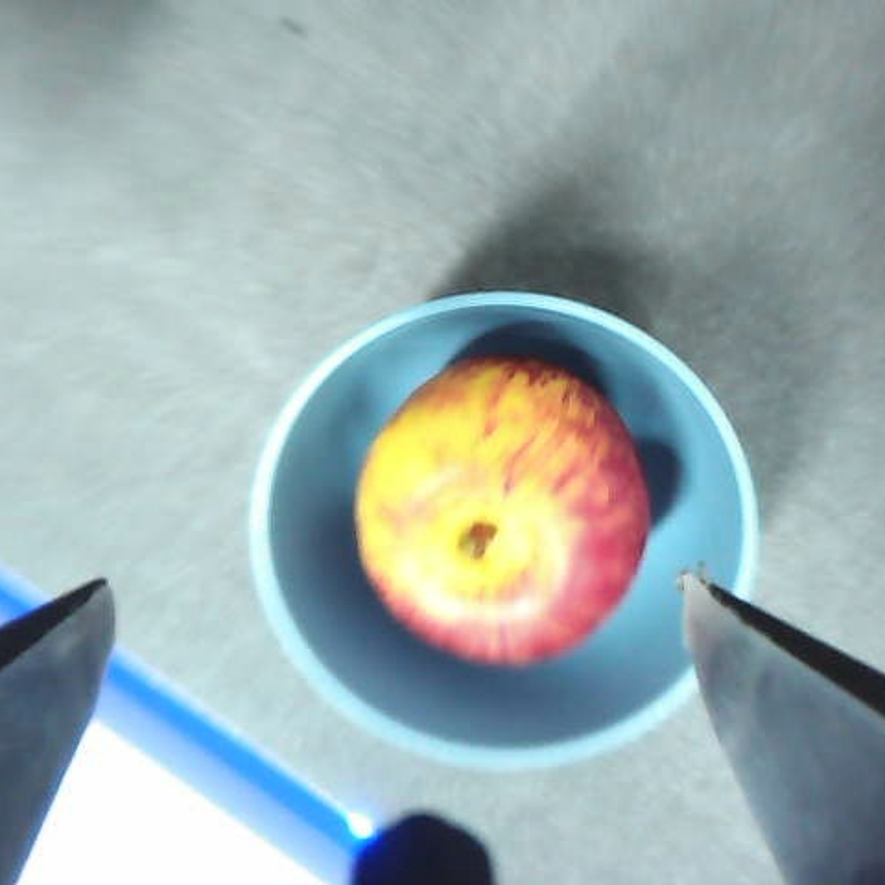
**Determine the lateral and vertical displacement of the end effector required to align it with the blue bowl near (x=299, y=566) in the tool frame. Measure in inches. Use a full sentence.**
The alignment correction needed for the blue bowl near (x=299, y=566) in gripper coordinates is 1.2 inches left and 1.5 inches down.

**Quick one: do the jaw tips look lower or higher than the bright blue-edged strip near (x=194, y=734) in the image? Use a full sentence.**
The jaw tips are higher in the image.

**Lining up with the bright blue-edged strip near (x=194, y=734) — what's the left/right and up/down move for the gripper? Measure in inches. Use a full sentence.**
To face the bright blue-edged strip near (x=194, y=734) head-on, the hand should translate 3.0 inches left and 5.1 inches down.

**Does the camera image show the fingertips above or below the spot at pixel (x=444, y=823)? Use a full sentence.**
In the camera image, the fingertips are above the spot at pixel (x=444, y=823).

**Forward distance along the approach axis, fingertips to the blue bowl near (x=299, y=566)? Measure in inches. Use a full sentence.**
To be level with the blue bowl near (x=299, y=566), the gripper must still advance 3.1 inches.

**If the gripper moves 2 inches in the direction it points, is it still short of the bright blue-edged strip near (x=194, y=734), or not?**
Yes

